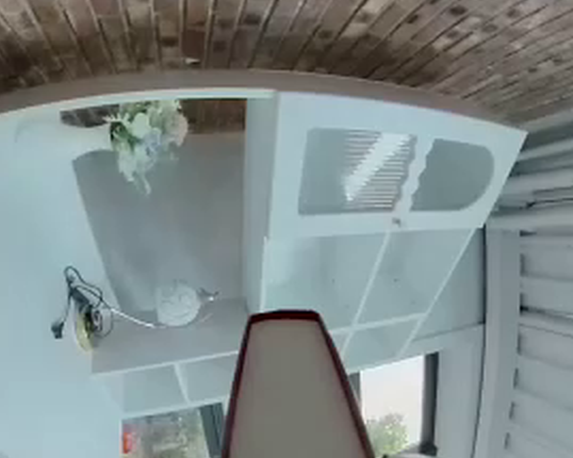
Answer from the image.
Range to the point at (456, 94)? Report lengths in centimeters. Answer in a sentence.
Measured from the camera, the point at (456, 94) is 107.1cm away.

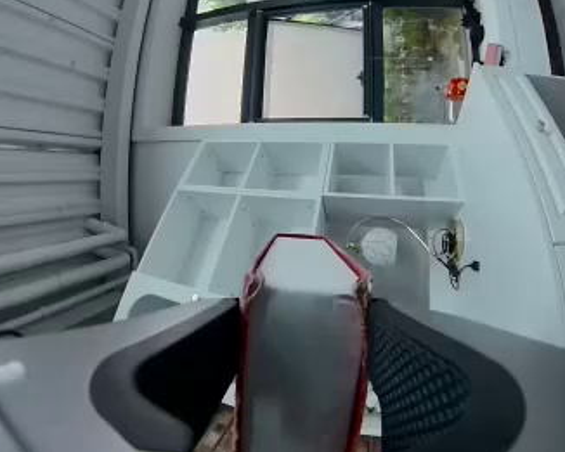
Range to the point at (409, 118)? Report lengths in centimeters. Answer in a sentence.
Measured from the camera, the point at (409, 118) is 151.3cm away.

